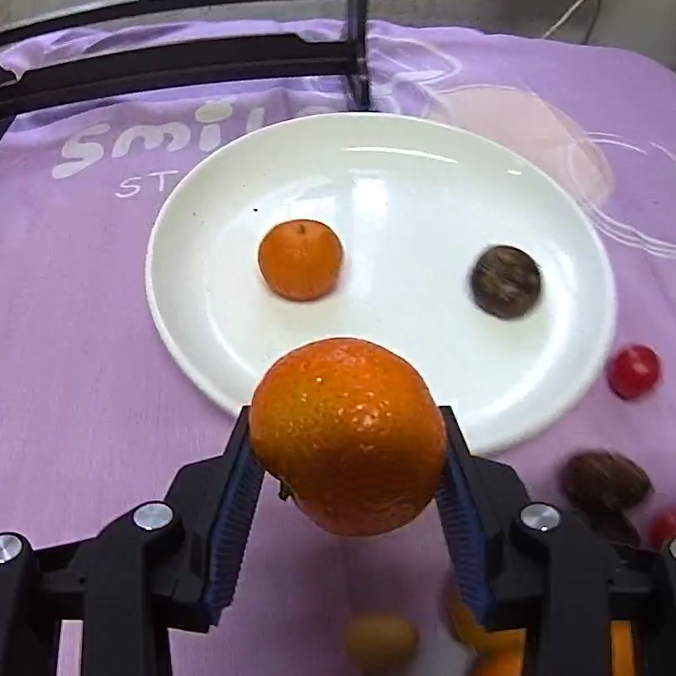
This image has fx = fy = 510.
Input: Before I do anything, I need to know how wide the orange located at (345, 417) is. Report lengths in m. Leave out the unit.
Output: 0.043
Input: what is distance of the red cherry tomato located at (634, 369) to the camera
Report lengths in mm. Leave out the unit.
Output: 235
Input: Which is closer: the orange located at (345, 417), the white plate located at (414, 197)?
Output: orange
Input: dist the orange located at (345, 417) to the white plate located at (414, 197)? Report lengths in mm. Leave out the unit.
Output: 258
